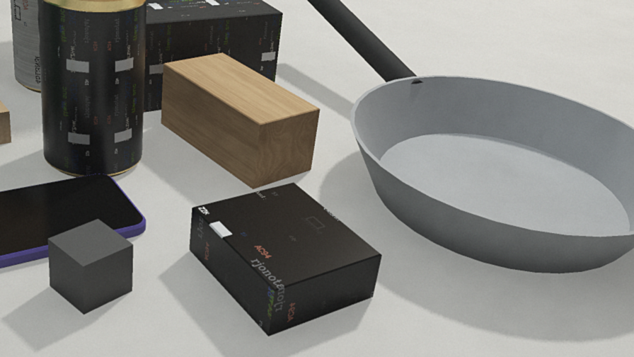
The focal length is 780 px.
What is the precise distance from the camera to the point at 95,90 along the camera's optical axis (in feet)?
1.60

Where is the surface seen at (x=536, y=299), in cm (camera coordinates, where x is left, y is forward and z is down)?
(-13.3, 47.2, 7.3)

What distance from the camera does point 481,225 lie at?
1.529ft

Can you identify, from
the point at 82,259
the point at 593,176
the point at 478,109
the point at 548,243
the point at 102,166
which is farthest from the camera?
the point at 478,109

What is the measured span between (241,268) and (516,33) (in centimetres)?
63.4

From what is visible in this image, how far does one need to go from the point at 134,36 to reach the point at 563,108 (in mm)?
358

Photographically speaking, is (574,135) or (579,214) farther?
(574,135)

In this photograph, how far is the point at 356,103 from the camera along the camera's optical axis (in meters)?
0.58

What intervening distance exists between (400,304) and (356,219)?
0.09 meters

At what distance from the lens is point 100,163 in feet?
1.68

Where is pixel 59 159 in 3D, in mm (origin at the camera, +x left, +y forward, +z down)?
(170, 514, -12)

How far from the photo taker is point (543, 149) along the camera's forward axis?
0.65m

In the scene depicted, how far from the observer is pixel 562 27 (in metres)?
0.99

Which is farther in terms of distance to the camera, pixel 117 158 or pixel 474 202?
pixel 474 202

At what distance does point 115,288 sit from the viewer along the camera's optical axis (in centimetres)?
41.6

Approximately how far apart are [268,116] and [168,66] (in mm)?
103

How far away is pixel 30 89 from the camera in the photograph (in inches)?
24.58
